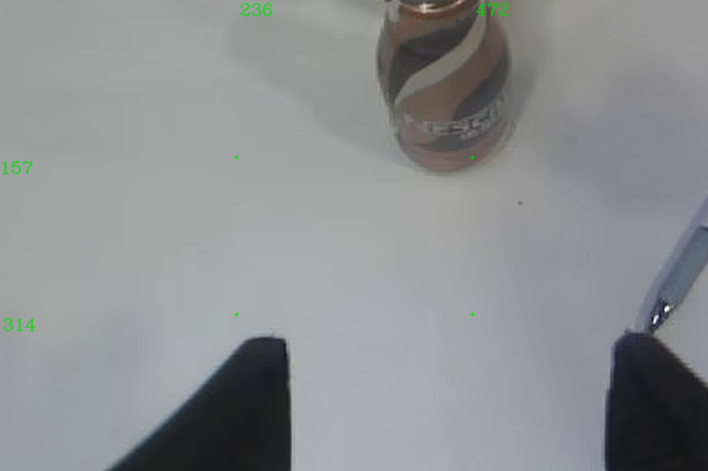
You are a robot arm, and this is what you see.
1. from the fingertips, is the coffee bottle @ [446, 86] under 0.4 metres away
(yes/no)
Yes.
